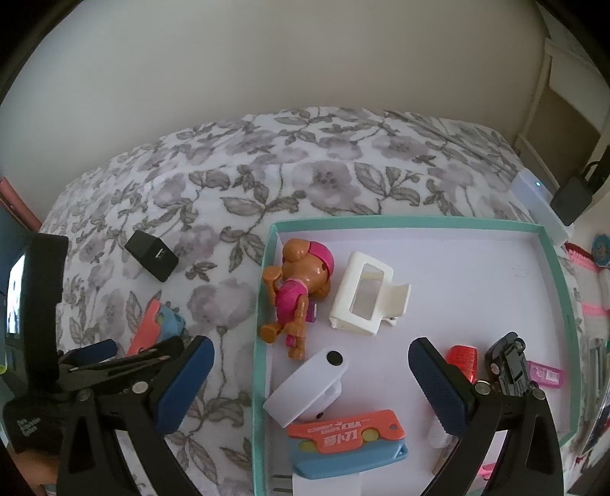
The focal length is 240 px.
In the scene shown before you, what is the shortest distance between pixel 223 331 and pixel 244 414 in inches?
2.70

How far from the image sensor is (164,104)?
33.1 centimetres

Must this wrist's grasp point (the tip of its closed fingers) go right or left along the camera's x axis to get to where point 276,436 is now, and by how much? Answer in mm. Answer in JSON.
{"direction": "left", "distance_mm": 24}

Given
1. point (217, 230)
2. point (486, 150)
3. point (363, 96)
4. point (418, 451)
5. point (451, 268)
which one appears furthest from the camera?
point (363, 96)

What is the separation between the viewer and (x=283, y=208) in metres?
0.227

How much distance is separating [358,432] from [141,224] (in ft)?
1.064

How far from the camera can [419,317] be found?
16.3 centimetres

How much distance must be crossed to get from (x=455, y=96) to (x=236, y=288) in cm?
48.3

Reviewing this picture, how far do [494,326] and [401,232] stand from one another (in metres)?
0.118

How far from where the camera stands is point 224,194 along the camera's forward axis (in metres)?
0.247

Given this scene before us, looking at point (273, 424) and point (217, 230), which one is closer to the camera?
point (273, 424)

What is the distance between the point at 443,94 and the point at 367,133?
215 millimetres

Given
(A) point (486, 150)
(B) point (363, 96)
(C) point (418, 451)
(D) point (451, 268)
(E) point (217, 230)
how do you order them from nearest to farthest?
1. (C) point (418, 451)
2. (D) point (451, 268)
3. (E) point (217, 230)
4. (A) point (486, 150)
5. (B) point (363, 96)

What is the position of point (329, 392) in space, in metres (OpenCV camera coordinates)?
(0.014, 0.082, 0.140)

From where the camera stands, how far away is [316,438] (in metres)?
0.110

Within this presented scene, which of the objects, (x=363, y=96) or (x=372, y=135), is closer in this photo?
(x=372, y=135)

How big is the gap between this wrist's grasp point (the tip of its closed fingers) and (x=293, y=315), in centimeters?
1.7

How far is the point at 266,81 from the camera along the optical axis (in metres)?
0.314

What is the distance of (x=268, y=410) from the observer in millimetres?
115

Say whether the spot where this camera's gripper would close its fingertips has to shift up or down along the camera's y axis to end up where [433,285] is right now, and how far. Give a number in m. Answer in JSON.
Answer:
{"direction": "up", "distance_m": 0.023}

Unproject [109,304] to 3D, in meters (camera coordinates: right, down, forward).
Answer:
(-0.234, 0.042, 0.199)

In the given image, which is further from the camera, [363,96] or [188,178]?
[363,96]

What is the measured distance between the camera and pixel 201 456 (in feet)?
0.419

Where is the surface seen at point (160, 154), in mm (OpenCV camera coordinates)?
(-274, -210, 331)

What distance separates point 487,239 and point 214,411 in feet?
0.945

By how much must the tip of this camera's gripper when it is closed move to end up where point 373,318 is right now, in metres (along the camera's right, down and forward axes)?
(0.040, -0.005, 0.015)

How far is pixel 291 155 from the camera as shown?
0.265 metres
